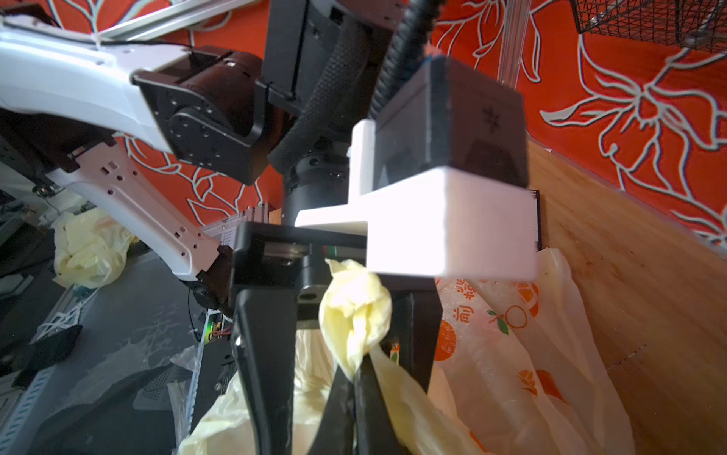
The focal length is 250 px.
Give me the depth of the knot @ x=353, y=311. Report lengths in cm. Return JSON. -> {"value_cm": 8.8}
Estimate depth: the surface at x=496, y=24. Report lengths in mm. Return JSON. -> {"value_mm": 615}
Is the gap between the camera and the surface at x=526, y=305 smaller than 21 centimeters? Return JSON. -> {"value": false}
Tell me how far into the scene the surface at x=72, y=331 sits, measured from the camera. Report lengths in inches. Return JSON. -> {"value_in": 22.0}
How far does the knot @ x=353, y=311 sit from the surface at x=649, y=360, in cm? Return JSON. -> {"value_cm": 45.1}
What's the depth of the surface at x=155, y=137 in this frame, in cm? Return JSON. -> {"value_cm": 19.4}
